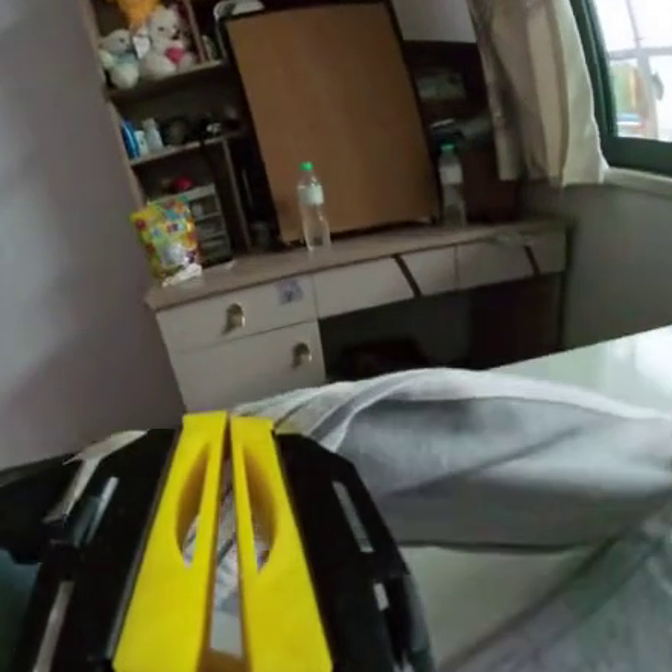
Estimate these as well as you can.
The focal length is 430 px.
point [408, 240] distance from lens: 44.0 inches.
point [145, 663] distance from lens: 1.9 inches.
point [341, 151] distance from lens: 45.8 inches.
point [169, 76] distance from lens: 40.3 inches.
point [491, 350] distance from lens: 66.3 inches.
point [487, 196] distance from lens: 50.8 inches.
